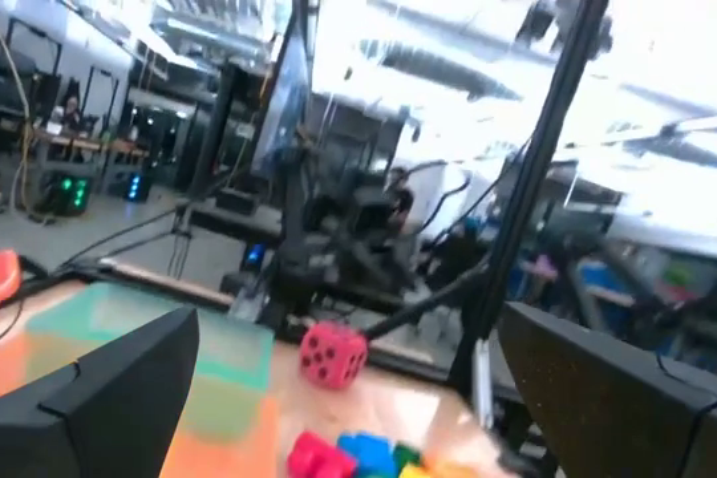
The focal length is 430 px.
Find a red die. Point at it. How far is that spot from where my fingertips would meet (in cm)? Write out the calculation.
Where the fingertips would meet: pixel (346, 319), depth ≈ 11.0 cm
Red die: pixel (333, 347), depth ≈ 63.6 cm
Ahead = object depth - fingertip depth = 63.6 - 11.0 = 52.6 cm
Right of the fingertips ≈ 3.1 cm
Down from the fingertips ≈ 13.3 cm
Straight-line distance = √(ahead² + right² + down²) = √(52.6² + 3.1² + 13.3²) = 54.3 cm
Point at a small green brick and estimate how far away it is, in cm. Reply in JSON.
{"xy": [406, 456], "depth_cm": 47.6}
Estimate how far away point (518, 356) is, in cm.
9.8
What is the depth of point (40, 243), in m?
3.453
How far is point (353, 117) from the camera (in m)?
4.643
